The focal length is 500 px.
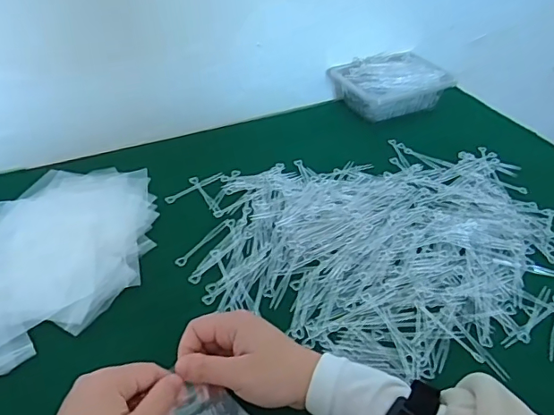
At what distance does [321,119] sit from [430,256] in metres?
0.338

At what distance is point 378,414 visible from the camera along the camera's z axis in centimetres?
35.6

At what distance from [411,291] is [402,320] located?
0.126 feet

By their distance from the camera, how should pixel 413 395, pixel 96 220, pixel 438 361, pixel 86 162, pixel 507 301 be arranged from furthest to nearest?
pixel 86 162
pixel 96 220
pixel 507 301
pixel 438 361
pixel 413 395

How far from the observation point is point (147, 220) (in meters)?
0.584

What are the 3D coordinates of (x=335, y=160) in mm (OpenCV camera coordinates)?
(82, -66, 698)

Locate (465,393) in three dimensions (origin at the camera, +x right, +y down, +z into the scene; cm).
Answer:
(13.7, 13.5, 36.1)

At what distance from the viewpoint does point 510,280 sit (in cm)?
52.4

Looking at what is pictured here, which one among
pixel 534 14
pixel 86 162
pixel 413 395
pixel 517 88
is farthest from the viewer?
pixel 517 88

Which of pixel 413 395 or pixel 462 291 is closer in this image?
pixel 413 395

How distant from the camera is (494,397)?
0.354m

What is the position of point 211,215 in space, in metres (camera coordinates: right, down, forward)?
(-0.078, 0.009, 0.612)

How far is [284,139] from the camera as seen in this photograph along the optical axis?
74.2 centimetres

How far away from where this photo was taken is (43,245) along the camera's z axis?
1.783 feet

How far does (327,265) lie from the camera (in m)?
0.544

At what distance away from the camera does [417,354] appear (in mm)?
460

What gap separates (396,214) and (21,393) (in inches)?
16.55

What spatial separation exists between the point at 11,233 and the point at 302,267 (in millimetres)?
317

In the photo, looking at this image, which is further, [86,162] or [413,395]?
[86,162]

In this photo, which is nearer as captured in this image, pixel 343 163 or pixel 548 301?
pixel 548 301

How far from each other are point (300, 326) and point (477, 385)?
0.175m

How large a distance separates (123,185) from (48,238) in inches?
4.11

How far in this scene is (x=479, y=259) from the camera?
1.782 ft
